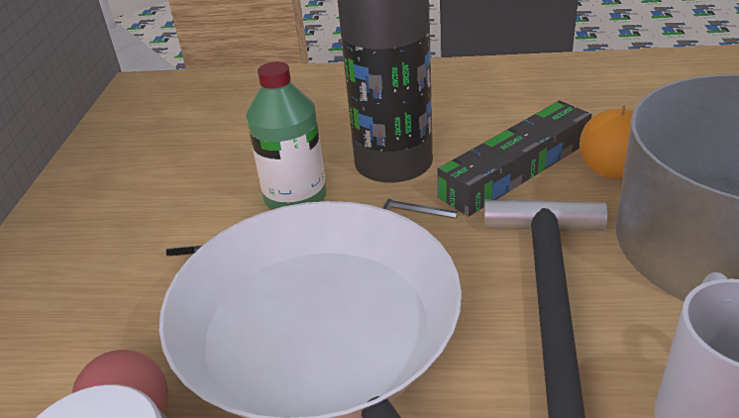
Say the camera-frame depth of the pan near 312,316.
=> Roughly 0.585 m
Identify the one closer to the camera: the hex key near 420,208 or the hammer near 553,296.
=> The hammer
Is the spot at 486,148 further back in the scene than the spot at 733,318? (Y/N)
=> Y
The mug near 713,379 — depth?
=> Roughly 0.414 m
